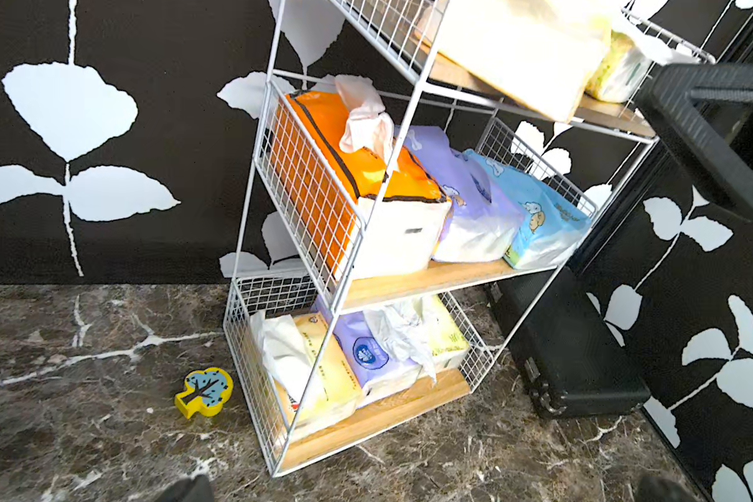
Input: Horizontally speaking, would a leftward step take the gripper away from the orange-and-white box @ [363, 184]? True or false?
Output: False.
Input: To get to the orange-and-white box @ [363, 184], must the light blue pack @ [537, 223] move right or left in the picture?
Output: left
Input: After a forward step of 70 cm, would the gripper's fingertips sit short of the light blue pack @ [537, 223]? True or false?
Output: False.
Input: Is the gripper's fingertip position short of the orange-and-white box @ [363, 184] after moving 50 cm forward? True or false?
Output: False.
